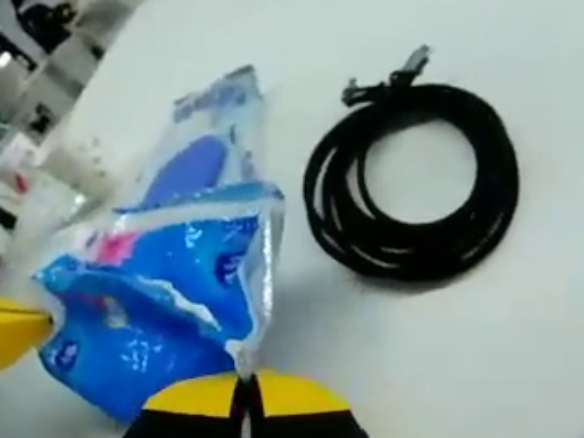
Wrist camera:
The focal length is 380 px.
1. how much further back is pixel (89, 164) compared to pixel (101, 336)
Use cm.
18.6
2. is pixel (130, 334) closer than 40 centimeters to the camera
yes
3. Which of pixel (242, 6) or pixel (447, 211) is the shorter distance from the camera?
pixel (447, 211)
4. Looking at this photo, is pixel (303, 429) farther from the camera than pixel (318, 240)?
no
